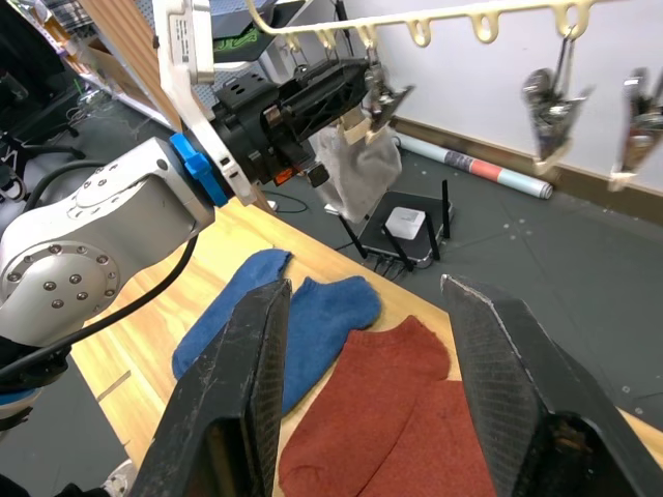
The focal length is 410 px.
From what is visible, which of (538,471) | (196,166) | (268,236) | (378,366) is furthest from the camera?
(268,236)

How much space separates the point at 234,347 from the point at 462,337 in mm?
52

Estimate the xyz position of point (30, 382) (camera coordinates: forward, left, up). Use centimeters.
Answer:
(21.3, 16.1, -7.1)

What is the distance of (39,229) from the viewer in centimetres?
20.3

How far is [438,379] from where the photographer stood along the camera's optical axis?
1.121ft

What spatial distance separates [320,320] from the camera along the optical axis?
1.327 feet

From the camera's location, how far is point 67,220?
20.4 cm

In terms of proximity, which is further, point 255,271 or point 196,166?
point 255,271

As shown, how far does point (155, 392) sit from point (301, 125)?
331 mm

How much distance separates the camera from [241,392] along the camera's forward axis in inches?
2.41

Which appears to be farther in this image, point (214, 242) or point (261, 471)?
point (214, 242)

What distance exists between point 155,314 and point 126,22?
1.105ft

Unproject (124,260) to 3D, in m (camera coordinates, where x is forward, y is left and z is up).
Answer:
(0.221, 0.114, -0.006)

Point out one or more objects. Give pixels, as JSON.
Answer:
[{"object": "light grey sock", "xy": [357, 166]}]

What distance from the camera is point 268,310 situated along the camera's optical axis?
3.15 inches

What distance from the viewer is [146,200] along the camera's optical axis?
21.4 cm

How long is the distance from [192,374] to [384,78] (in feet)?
0.771

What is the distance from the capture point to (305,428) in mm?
339
